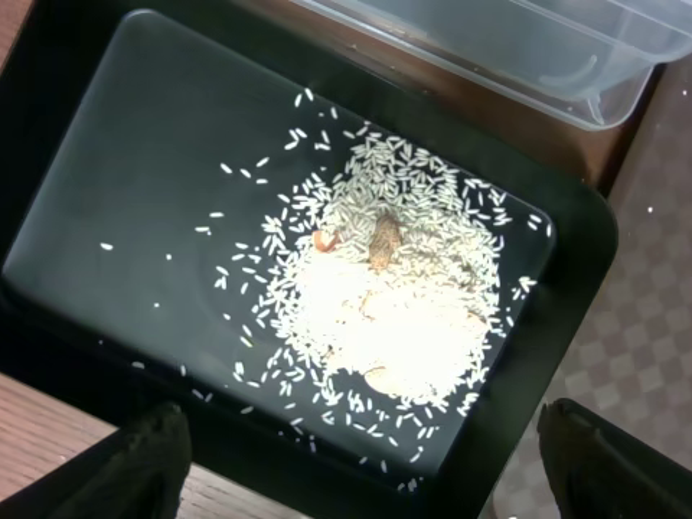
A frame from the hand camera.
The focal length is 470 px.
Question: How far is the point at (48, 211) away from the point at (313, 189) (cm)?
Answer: My estimate is 13 centimeters.

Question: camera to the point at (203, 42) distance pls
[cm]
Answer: Approximately 23 centimeters.

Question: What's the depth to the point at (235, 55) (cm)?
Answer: Roughly 23 centimeters.

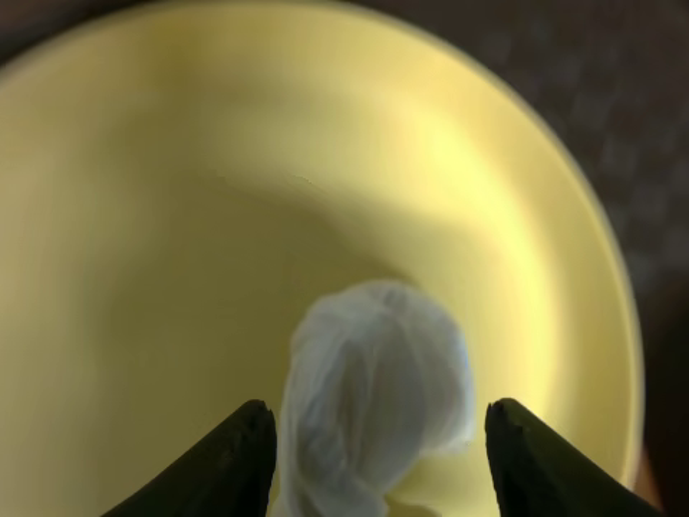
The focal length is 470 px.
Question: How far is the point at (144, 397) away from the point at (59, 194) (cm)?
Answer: My estimate is 6 centimeters.

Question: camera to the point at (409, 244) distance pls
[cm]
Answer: Approximately 13 centimeters.

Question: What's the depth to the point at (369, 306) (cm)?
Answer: Roughly 11 centimeters.

